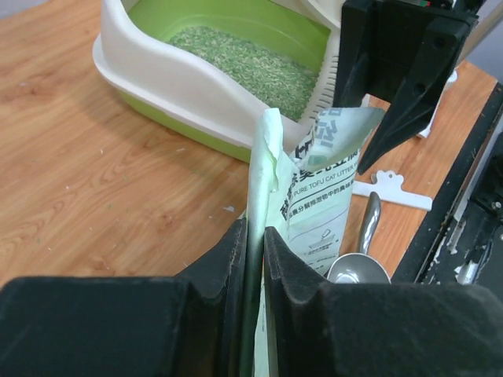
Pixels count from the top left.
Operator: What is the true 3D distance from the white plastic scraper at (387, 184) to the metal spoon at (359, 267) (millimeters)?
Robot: 148 mm.
